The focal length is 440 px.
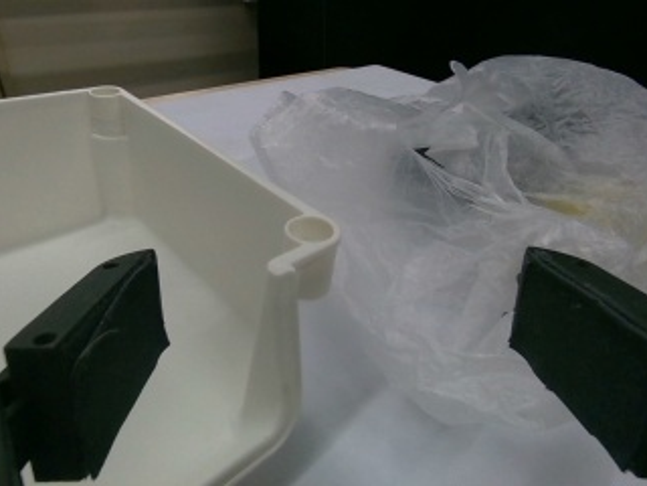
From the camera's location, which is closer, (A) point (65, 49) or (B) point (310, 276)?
(B) point (310, 276)

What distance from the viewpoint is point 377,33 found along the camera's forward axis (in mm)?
1192

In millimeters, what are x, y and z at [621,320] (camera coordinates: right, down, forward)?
(48, 13, 74)

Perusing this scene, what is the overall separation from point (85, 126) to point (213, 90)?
283mm

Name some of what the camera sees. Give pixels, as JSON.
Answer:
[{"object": "bag", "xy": [492, 221]}]

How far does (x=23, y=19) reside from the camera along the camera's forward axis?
1194mm

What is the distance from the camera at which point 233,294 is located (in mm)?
216

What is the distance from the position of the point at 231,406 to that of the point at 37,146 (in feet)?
0.58

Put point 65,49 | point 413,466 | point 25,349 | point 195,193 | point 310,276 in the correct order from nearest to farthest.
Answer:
point 25,349
point 310,276
point 413,466
point 195,193
point 65,49

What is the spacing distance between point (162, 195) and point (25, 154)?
7.6 centimetres

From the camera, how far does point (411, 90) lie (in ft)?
1.89

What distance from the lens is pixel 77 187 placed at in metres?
0.26

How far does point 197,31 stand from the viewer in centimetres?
156.3

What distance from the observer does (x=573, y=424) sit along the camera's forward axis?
19.8 cm

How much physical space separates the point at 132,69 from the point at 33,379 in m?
1.66

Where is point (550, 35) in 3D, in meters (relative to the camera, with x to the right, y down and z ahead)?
(0.452, -0.414, 0.901)

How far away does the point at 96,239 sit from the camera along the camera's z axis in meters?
0.26

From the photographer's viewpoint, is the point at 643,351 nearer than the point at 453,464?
Yes
